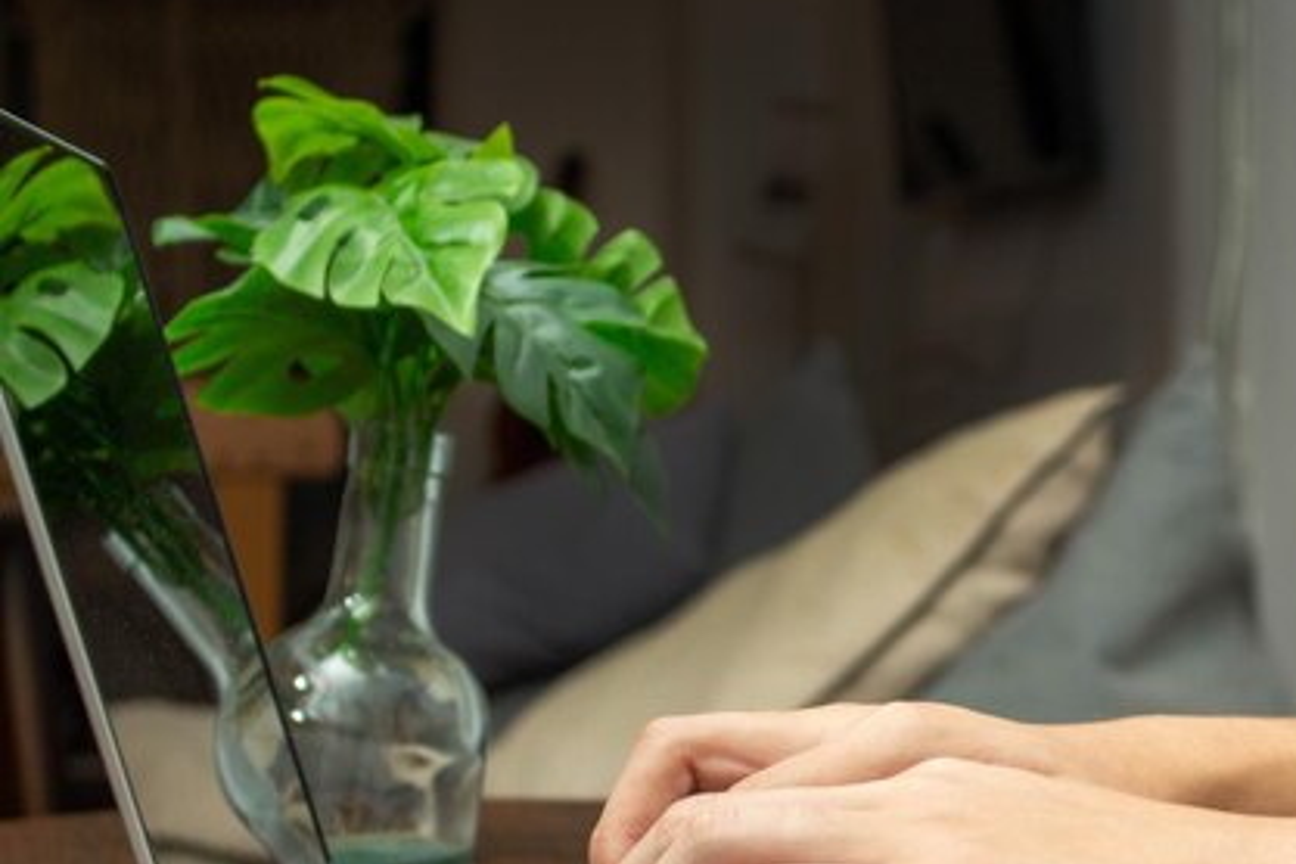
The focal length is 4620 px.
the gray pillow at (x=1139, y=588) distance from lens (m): 2.59
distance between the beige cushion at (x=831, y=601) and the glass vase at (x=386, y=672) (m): 1.02
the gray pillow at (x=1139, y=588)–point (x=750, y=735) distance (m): 1.24
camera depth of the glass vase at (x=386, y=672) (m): 1.63
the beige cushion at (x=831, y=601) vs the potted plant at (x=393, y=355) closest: potted plant
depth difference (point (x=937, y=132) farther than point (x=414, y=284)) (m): 2.09
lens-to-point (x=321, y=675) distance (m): 1.62
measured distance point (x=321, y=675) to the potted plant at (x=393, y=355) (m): 0.12
